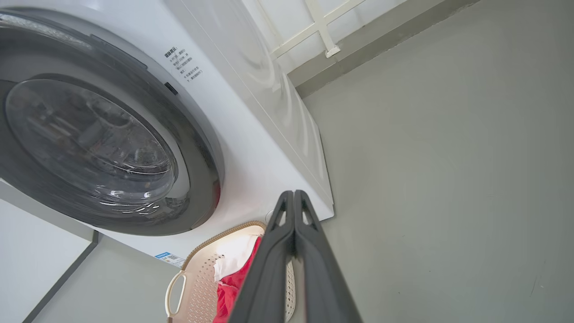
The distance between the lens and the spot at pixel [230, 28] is 43.9 cm.
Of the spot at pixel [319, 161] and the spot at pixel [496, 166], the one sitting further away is the spot at pixel [319, 161].
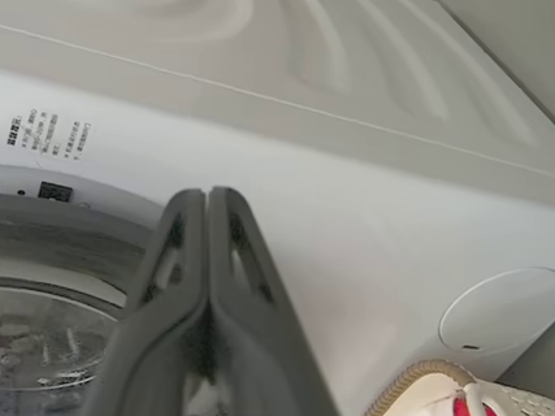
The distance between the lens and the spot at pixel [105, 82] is 39.9 cm.
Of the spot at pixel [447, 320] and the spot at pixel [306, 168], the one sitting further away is the spot at pixel [447, 320].
